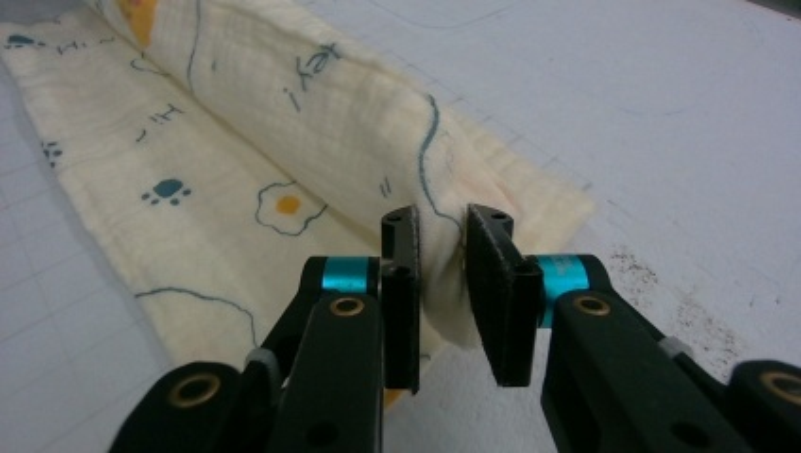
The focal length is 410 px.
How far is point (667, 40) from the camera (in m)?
0.264
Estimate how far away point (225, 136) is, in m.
0.186
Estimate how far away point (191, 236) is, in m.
0.152
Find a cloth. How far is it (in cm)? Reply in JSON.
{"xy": [240, 138], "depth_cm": 18.5}
